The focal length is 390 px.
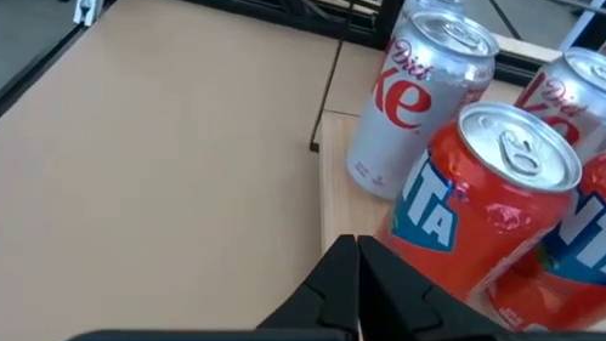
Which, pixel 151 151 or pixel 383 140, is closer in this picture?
pixel 383 140

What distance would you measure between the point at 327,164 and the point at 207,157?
0.112 m

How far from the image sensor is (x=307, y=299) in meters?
0.068

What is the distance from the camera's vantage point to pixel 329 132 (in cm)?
33.9

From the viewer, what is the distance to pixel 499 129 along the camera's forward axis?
16.9 cm

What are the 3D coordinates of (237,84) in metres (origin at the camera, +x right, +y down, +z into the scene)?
(-0.071, -0.094, 0.441)

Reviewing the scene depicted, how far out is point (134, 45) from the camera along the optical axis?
44.9 cm

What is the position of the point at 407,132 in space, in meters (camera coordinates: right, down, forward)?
(0.065, -0.023, 0.245)

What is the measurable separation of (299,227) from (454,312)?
0.258 metres

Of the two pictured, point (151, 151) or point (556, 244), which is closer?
point (556, 244)

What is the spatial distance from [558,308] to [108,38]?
0.483 m

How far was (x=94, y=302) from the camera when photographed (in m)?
0.245

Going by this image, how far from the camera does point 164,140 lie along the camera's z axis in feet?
1.168

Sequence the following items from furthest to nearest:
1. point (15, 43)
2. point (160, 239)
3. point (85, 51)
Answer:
1. point (15, 43)
2. point (85, 51)
3. point (160, 239)

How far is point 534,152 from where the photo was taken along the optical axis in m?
0.161

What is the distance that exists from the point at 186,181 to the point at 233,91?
0.458 feet

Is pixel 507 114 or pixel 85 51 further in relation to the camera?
pixel 85 51

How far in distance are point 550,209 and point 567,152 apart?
0.105 ft

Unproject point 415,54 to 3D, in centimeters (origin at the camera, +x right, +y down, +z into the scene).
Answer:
(6.4, -6.6, 22.3)

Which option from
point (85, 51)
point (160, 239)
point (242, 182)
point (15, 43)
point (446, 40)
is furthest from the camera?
point (15, 43)

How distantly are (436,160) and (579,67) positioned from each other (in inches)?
5.85

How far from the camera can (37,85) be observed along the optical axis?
1.215 feet

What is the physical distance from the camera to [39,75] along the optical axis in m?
0.381
